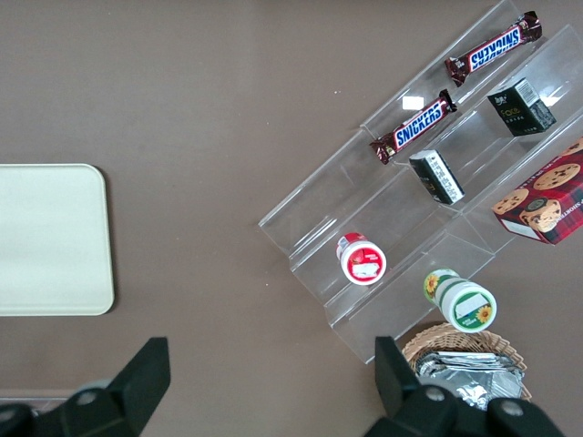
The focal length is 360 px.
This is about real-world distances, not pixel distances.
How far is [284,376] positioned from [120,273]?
0.34m

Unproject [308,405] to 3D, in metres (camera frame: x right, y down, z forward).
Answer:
(0.020, 0.346, 0.661)

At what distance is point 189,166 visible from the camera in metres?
0.60

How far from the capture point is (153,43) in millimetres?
572

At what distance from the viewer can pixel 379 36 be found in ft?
1.86

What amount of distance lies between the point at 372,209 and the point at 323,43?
0.28 m

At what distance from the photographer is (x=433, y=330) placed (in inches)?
24.27

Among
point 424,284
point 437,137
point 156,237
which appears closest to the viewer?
point 424,284

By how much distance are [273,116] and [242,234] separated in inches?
7.97

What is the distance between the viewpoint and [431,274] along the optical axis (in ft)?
1.49

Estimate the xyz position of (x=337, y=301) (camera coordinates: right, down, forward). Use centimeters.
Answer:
(6.2, 13.3, 55.7)

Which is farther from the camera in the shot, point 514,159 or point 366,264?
point 514,159

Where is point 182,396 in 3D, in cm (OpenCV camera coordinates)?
(-20.9, 33.0, 66.3)

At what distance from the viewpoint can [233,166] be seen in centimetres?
60.0

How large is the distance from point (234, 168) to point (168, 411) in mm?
461

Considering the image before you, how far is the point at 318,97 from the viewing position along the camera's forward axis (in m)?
0.58

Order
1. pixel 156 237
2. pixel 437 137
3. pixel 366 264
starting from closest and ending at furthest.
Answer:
pixel 366 264
pixel 437 137
pixel 156 237

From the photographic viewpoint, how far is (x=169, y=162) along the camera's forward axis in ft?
1.97

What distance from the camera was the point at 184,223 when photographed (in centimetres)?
61.6

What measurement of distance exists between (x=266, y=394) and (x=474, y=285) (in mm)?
450

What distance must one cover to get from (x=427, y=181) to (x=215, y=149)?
1.106 feet

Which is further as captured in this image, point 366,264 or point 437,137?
point 437,137

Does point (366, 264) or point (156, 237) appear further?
point (156, 237)
